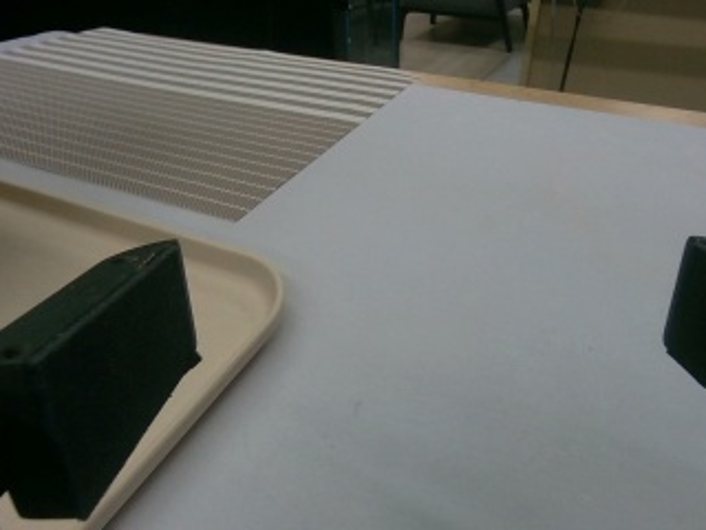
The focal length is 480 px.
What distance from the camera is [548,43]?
4.339ft

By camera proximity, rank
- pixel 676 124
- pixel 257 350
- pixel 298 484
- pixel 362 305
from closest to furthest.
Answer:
pixel 298 484 → pixel 257 350 → pixel 362 305 → pixel 676 124

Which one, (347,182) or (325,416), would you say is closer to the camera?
(325,416)

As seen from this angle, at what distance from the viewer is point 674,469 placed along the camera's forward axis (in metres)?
0.142

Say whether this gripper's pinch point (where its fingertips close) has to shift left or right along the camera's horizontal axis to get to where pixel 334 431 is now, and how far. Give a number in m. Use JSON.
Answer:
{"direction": "left", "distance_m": 0.025}

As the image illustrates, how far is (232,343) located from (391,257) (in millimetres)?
88

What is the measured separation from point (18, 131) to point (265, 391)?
1.113ft

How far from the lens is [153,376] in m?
0.080

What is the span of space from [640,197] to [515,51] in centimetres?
303.4

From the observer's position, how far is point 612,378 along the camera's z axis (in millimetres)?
171

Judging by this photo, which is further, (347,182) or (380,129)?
(380,129)

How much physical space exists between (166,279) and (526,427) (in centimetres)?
12.9

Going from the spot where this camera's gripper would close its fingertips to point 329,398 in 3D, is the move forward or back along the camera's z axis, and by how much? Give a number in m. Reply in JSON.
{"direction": "forward", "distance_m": 0.065}

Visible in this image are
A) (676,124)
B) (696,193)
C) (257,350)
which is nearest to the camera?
(257,350)

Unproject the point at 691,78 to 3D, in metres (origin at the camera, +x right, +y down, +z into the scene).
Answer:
(0.911, -0.503, 1.208)

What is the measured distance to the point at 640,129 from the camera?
34.9 centimetres

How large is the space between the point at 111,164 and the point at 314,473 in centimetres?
27.2

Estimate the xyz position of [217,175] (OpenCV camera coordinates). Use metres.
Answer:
(-0.086, -0.058, 0.317)

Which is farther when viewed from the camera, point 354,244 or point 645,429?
point 354,244

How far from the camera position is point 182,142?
361 mm

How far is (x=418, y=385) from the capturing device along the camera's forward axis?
17.8 cm

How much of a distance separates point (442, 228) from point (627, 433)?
13.6 cm

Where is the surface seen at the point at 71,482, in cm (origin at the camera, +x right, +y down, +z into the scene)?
(-3.5, 2.7, 6.4)

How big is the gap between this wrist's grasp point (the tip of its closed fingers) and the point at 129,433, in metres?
0.066

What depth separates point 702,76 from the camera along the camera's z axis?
1192 millimetres

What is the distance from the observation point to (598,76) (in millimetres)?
1308

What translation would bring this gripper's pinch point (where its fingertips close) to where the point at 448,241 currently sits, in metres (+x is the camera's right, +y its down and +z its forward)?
(0.032, -0.019, 0.136)
